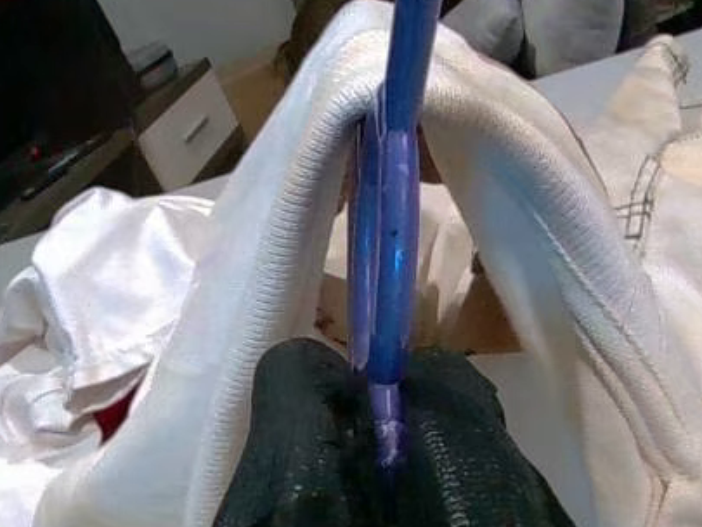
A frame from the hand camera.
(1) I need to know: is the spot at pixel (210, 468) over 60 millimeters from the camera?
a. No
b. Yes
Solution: b.
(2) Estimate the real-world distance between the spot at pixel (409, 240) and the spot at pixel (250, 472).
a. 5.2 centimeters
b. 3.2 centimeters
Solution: b.
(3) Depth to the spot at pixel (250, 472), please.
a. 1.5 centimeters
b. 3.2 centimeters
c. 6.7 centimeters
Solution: c.
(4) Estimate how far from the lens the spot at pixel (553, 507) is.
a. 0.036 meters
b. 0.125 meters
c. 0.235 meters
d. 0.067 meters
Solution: d.
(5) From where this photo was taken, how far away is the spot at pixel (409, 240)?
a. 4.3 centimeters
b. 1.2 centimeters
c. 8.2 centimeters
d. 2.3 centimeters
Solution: c.
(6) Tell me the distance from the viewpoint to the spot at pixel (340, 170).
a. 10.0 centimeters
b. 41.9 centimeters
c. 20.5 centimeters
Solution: a.
